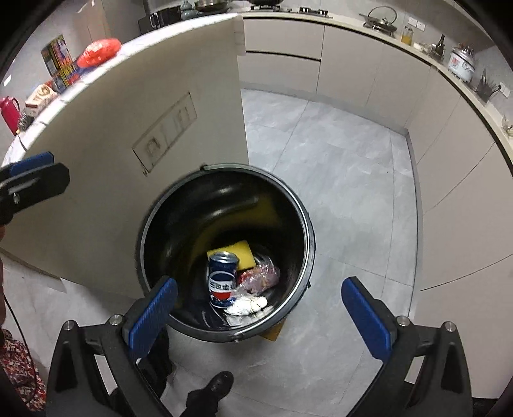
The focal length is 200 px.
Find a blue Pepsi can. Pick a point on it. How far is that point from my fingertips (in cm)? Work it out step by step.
Where the fingertips would meet: at (259, 274), depth: about 12.9 cm
Blue Pepsi can: at (221, 262), depth: about 38.4 cm
Forward = object depth - fingertip depth = 38.4 - 12.9 = 25.5 cm
Right of the fingertips: about -7.4 cm
Down from the fingertips: about 4.8 cm
Distance = sqrt(forward^2 + right^2 + down^2) = sqrt(25.5^2 + (-7.4)^2 + 4.8^2) = 27.0 cm
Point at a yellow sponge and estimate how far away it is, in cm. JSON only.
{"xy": [241, 249], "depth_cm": 45.1}
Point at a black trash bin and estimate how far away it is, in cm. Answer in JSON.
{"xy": [223, 204], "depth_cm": 35.1}
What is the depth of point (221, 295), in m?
0.376
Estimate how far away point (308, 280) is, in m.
0.210
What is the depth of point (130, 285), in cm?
37.6
